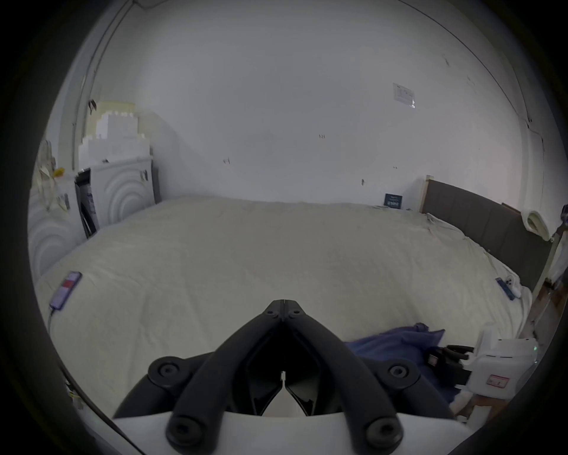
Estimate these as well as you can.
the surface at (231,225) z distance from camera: 66.7 cm
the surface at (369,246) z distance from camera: 57.0 cm
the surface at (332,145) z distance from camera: 103.1 cm
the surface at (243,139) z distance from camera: 102.0 cm
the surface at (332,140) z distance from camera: 101.8 cm
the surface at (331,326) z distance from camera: 27.5 cm
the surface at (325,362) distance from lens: 5.0 cm
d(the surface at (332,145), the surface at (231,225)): 85.6 cm
